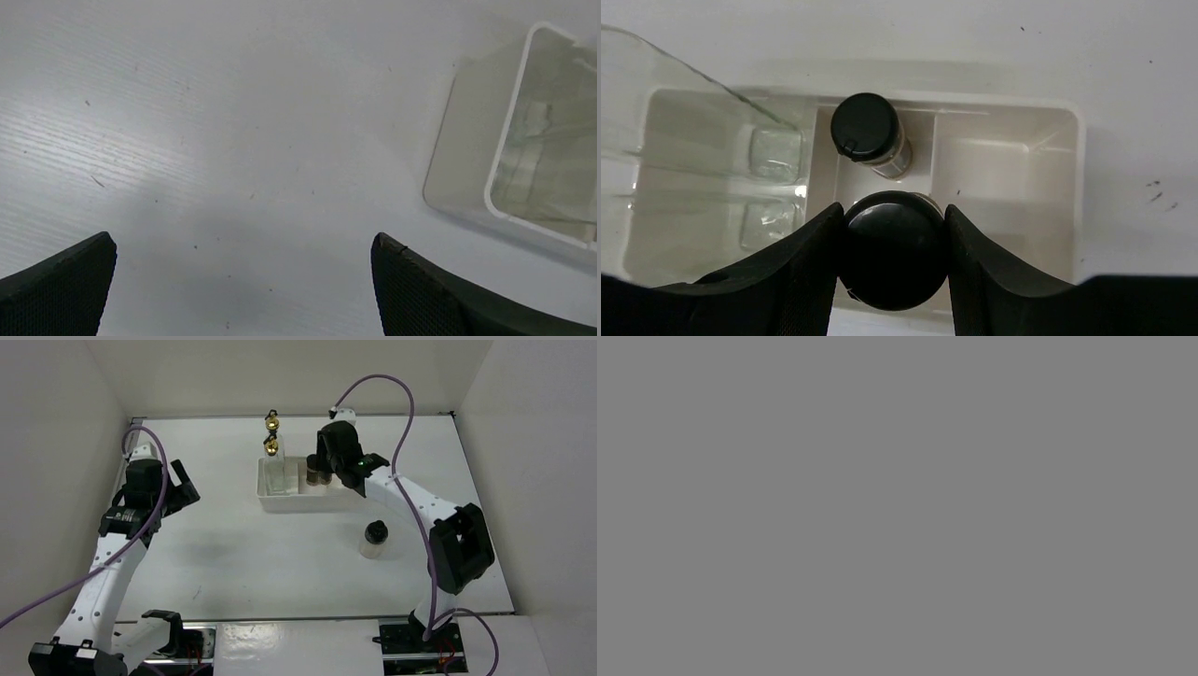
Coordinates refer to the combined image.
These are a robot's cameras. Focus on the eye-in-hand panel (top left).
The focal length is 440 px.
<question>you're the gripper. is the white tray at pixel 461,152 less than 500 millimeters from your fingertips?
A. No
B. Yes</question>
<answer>B.</answer>
